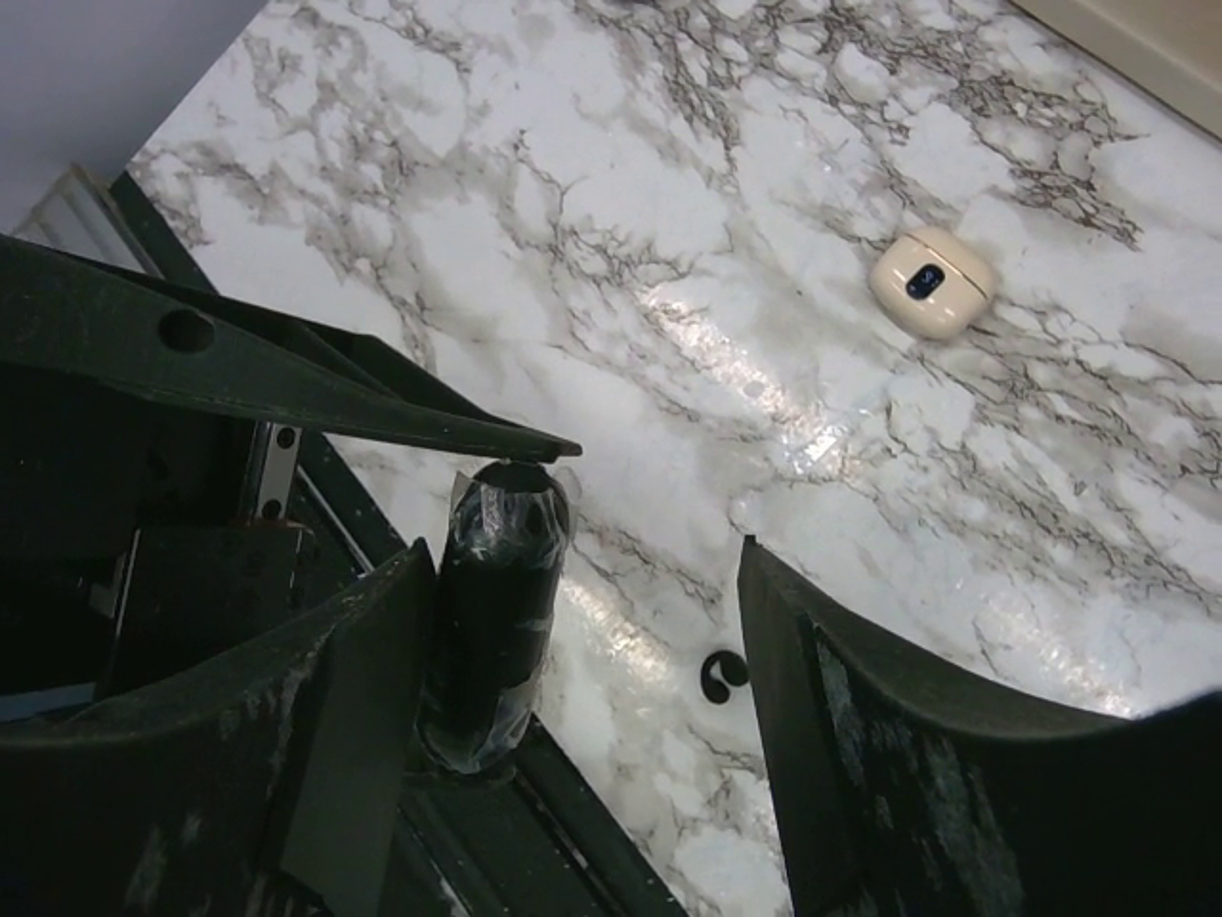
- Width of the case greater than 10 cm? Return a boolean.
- False
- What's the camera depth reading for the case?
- 35.3 cm.
